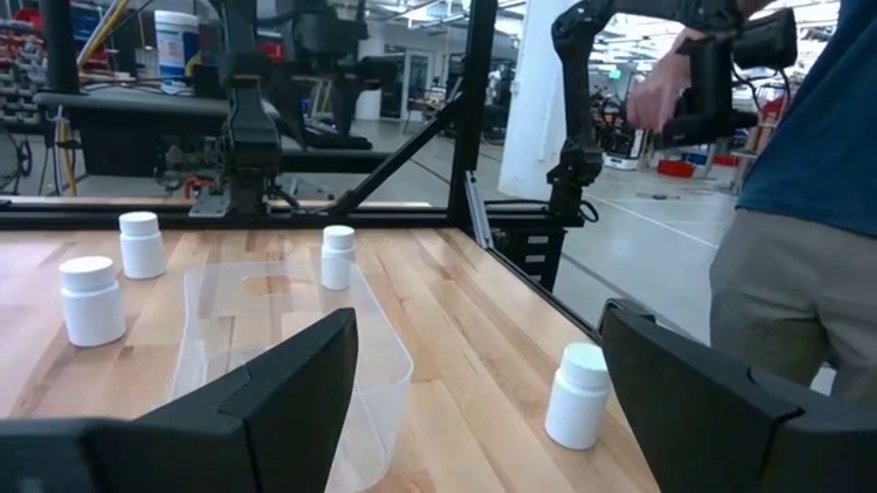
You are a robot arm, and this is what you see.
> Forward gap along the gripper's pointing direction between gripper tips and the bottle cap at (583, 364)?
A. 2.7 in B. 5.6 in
B. 5.6 in
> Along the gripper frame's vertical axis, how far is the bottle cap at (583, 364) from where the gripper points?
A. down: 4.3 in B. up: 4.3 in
A. down: 4.3 in
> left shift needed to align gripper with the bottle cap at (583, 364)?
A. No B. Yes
A. No
